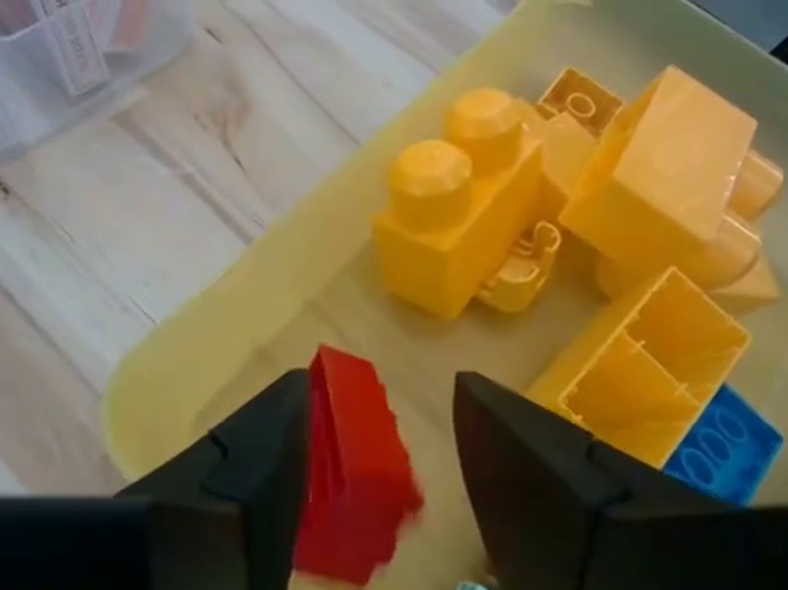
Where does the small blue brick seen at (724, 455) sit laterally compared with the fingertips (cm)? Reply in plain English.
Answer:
The lateral shift required before the jaws line up with the small blue brick seen at (724, 455) is 12.0 cm to the right.
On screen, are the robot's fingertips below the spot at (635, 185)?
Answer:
Yes.
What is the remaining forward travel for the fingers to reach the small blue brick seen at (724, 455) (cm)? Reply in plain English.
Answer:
Projected onto the approach axis, the distance from the fingertips to the small blue brick seen at (724, 455) comes to 5.4 cm.
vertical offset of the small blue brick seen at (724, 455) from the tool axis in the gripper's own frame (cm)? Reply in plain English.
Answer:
In gripper coordinates, the vertical delta from the gripper's pointing axis to the small blue brick seen at (724, 455) is 5.5 cm down.
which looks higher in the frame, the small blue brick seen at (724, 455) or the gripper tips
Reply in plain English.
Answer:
The gripper tips are higher in the frame.
